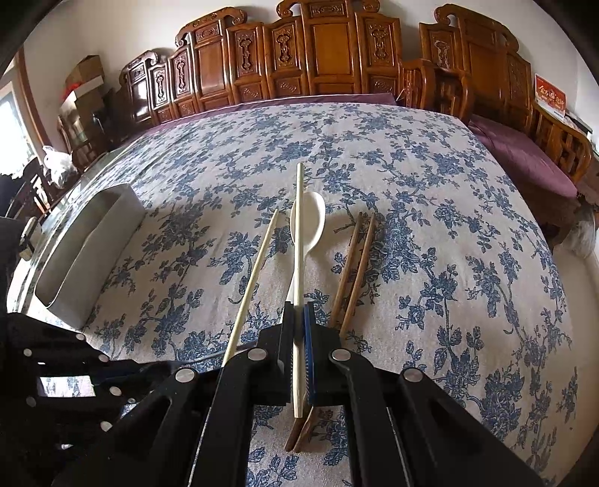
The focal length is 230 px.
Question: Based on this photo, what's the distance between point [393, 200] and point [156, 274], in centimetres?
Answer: Approx. 26.3 centimetres.

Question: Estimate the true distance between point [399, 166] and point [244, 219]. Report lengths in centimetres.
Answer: Approx. 20.9 centimetres.

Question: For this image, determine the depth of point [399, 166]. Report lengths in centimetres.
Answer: Approx. 26.9 centimetres.

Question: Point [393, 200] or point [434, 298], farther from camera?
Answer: Point [393, 200].

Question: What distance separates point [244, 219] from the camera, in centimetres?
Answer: Approx. 23.9 centimetres.

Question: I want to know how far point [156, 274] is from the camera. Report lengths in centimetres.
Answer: Approx. 20.9 centimetres.

